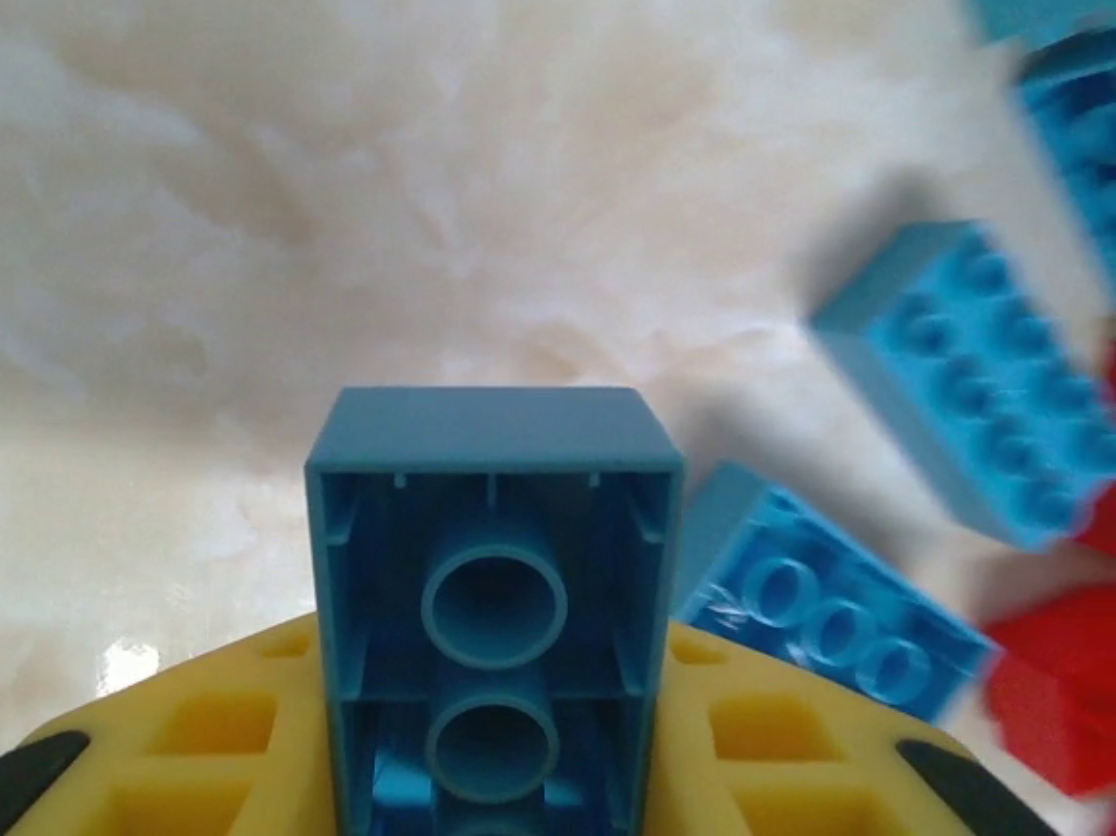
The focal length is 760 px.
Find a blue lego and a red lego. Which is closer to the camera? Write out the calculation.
Blue lego: pixel (491, 526), depth ≈ 6.2 cm
Red lego: pixel (1049, 692), depth ≈ 15.8 cm
Compare the depths: 6.2 < 15.8
Answer: blue lego
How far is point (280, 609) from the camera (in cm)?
14.4
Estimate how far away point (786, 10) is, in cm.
14.6
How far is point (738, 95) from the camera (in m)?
0.146
